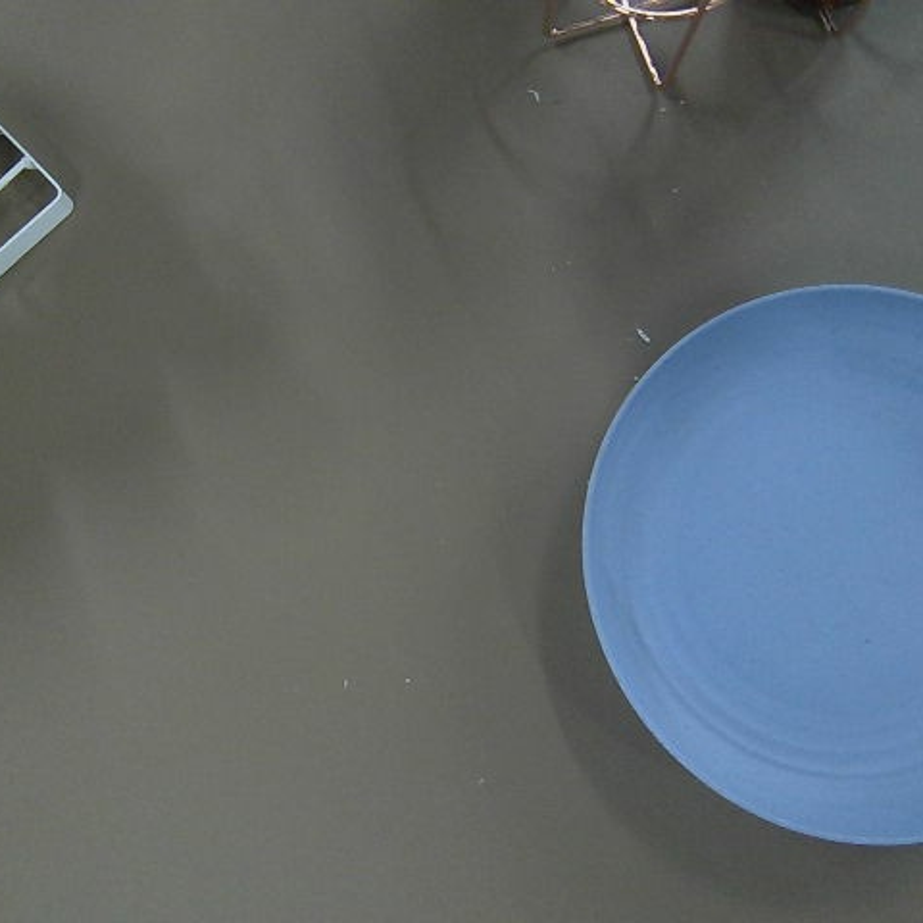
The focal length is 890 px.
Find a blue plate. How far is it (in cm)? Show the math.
Pixel: (827, 579)
Edges: (799, 289), (799, 831)
Size in pixels = 831 - 289 = 542 px
Actual size ~ 22.2 cm
Distance = focal length * actual size / size in pixels = 890 * 22.2 / 542 = 36.5 cm
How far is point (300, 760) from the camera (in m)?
0.38
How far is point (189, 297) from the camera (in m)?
0.42
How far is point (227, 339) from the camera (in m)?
0.41
